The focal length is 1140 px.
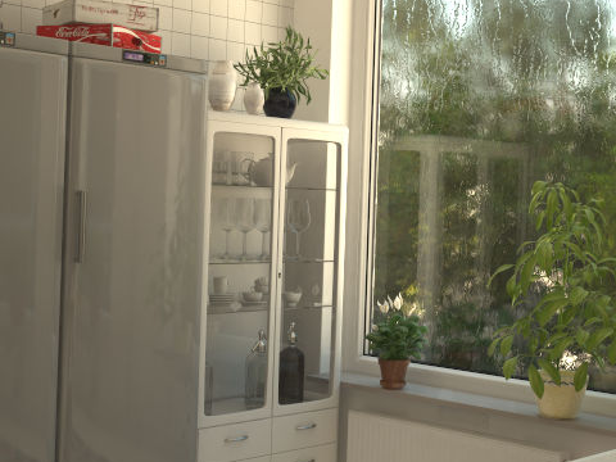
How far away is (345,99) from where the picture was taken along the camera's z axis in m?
4.98

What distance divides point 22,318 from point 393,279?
1785mm

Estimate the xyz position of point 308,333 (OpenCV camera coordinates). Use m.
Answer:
(0.00, 0.41, 4.57)

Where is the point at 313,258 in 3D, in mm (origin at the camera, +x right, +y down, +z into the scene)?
(25, 110, 4577)

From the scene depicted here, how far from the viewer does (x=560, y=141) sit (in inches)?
168

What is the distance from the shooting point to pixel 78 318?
3.74 m

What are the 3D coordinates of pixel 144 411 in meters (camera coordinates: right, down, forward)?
(-0.56, 0.61, 3.94)

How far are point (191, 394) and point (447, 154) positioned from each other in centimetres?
145

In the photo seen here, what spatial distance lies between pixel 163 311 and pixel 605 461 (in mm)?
2010

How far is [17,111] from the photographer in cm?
355

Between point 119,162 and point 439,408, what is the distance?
5.25 feet

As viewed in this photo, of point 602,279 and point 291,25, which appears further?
point 291,25

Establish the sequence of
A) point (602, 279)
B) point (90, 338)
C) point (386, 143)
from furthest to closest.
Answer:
point (386, 143)
point (602, 279)
point (90, 338)

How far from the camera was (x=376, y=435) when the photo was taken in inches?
180

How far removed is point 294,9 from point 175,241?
5.01ft

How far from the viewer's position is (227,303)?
427 cm

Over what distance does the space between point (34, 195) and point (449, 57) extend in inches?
74.1

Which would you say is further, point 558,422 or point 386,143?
point 386,143

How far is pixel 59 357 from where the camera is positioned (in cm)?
373

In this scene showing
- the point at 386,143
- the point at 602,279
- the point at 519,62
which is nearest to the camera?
the point at 602,279

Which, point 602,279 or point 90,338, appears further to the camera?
point 602,279

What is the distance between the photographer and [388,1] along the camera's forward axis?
490cm

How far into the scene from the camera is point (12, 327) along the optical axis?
3573 mm
